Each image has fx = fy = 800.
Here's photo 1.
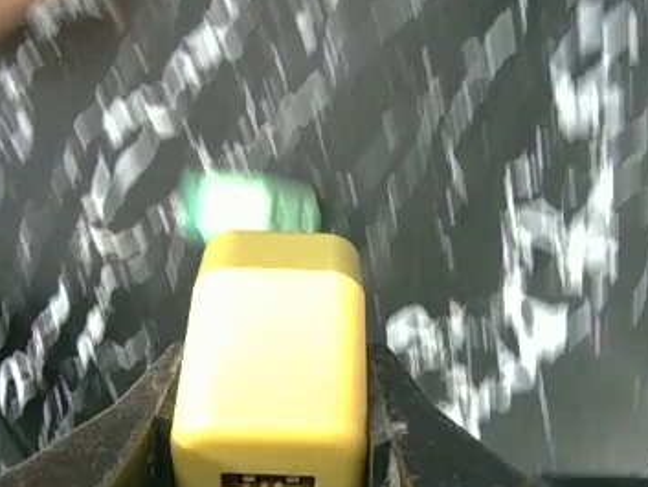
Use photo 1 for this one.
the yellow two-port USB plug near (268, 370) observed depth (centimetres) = 10.9
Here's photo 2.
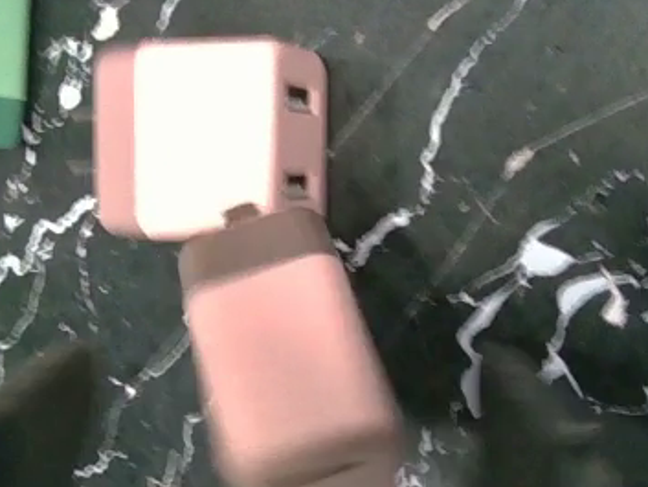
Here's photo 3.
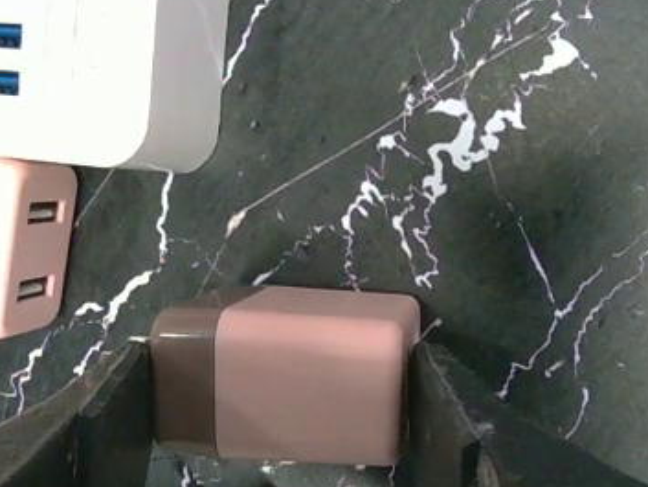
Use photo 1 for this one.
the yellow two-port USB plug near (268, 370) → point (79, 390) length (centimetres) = 35.4
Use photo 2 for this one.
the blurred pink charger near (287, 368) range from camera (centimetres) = 13.1
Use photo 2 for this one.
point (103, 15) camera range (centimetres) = 20.6
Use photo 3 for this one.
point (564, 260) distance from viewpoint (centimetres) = 16.0
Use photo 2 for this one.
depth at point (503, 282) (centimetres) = 16.1
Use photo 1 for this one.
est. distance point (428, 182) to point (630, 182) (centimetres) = 7.9
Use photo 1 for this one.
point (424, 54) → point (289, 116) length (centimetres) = 7.2
